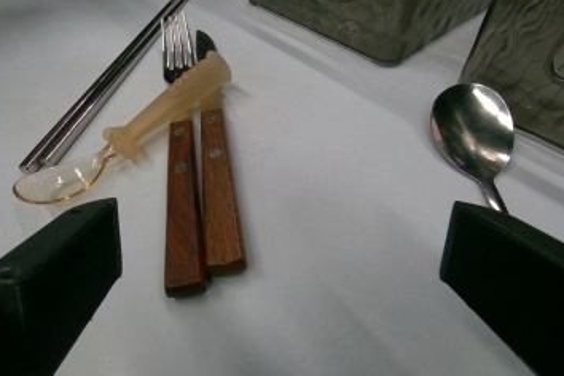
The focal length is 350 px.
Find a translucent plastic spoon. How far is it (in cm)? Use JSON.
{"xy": [58, 182], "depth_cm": 16.9}
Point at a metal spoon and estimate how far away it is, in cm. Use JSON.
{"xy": [472, 120], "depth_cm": 16.2}
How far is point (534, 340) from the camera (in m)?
0.067
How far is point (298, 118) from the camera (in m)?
0.195
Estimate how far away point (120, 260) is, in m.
0.084
